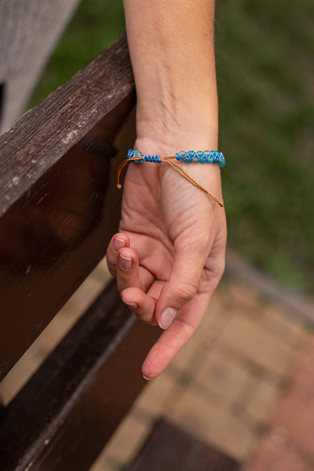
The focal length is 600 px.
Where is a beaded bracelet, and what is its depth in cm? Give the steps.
Pixel: (175, 166)
Edges: (121, 162), (224, 166)
Size in the image = sqrt((224 - 121)^2 + (166 - 162)^2) = 103 px
True size ≈ 6.8 cm
Distance from the camera = focal length * true size / size in the image = 600 * 6.8 / 103 = 39.6 cm
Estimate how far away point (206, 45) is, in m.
0.40
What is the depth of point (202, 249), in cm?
38.3
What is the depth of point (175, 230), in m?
0.39
